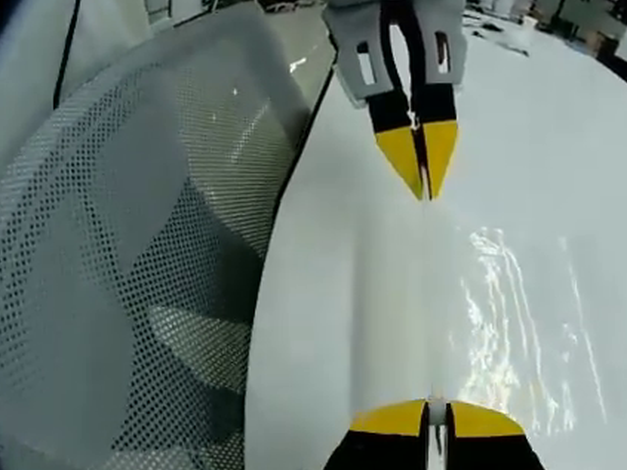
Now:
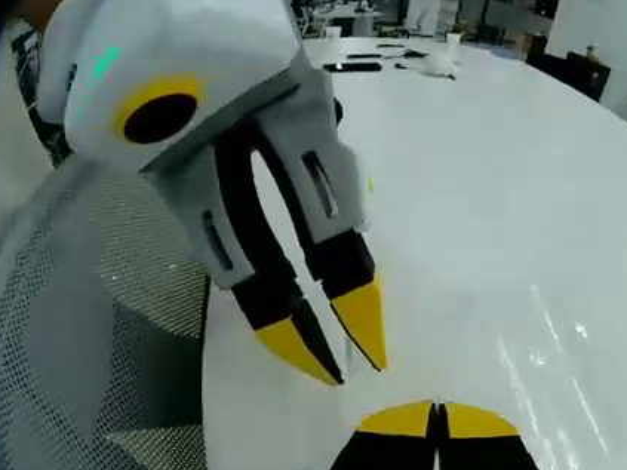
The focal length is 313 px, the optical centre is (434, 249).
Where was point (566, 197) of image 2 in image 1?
[616, 169]
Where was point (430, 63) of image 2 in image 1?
[507, 37]
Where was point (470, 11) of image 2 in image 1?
[546, 2]
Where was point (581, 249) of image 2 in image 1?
[623, 210]
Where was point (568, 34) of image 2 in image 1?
out of view
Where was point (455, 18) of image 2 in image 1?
[531, 6]
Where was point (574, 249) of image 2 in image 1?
[617, 207]
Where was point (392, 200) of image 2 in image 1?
[466, 129]
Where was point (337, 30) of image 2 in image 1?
out of view
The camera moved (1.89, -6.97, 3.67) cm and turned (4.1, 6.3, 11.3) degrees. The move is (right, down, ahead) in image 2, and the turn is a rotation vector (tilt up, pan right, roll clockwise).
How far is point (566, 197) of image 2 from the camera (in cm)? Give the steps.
Match in image 1: (616, 169)
Lens distortion: too large to triangulate
Depth by eye ~ 42.7 cm
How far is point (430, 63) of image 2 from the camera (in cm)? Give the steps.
Match in image 1: (507, 37)
Lens distortion: too large to triangulate
Depth by eye ~ 78.5 cm
